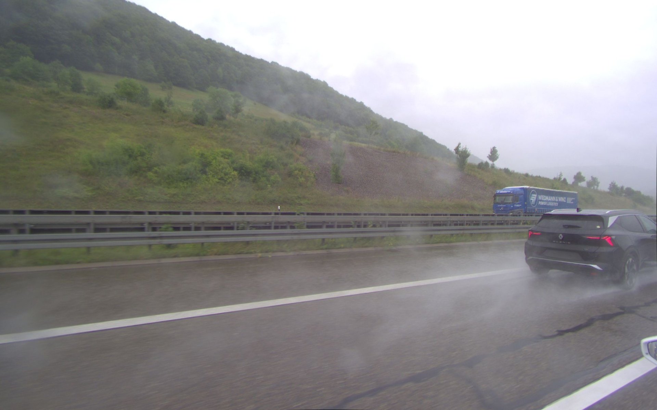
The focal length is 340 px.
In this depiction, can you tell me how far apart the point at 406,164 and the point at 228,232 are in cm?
5677

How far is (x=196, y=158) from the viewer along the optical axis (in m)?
34.3

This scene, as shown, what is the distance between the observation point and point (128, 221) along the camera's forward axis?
10263 millimetres

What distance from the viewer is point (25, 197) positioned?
80.3 ft

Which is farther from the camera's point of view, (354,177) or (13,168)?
(354,177)

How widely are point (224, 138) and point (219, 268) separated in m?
39.5

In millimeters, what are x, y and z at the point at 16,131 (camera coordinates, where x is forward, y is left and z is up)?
(32636, 30502, 7075)

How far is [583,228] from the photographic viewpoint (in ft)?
18.9

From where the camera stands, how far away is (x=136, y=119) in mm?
43310

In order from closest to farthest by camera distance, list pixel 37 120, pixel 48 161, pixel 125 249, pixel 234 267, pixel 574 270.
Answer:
pixel 574 270 < pixel 125 249 < pixel 234 267 < pixel 48 161 < pixel 37 120

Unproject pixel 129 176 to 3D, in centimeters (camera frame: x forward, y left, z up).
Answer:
(3058, 1826, 269)

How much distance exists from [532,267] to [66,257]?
996 centimetres

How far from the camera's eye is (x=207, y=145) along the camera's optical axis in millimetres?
42688

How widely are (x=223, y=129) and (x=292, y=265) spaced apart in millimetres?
43173

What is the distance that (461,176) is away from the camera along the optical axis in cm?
6847

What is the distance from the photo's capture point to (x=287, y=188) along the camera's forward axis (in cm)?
3783

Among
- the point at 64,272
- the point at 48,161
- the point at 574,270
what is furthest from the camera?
the point at 48,161

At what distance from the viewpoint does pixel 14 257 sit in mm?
7489

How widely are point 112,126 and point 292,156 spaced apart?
2184 centimetres

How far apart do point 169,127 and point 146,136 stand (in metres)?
4.84

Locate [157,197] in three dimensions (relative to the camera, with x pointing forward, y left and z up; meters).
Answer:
(28.99, 14.90, 0.82)

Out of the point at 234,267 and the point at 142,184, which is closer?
the point at 234,267
